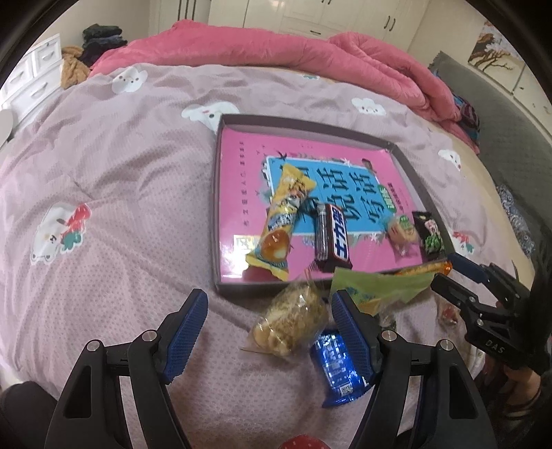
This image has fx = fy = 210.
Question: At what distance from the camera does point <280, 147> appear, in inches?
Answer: 10.7

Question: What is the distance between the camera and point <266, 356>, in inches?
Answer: 5.8

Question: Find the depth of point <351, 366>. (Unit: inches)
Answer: 5.4

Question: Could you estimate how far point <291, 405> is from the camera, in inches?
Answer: 5.1

